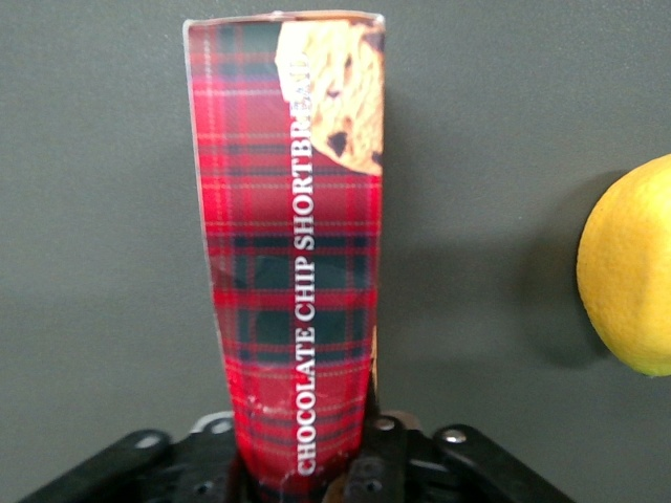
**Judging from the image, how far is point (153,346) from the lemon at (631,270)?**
About 195 mm

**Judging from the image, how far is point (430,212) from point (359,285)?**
About 93 mm

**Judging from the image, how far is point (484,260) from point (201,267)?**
About 122 mm

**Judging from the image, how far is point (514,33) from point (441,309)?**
About 113 mm

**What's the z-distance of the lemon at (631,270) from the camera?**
About 138 mm

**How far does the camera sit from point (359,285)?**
About 86 mm

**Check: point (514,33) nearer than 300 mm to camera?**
Yep

